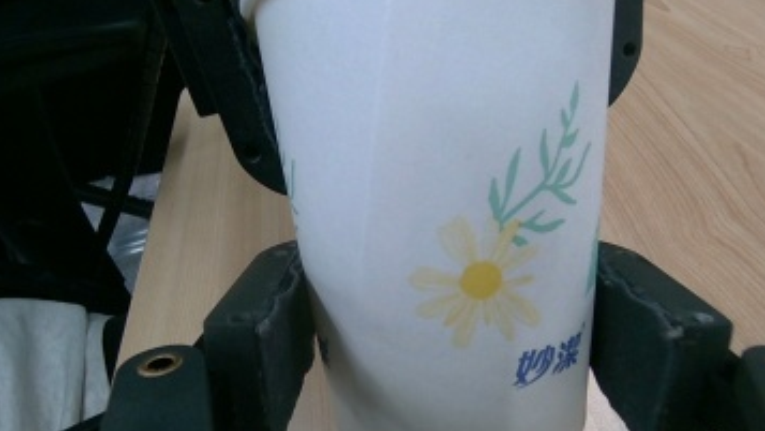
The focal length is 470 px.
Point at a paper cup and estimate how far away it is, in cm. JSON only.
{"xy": [440, 86], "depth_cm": 5.7}
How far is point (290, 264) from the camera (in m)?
0.083
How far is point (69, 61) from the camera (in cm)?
27.4
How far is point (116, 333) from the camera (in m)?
0.299
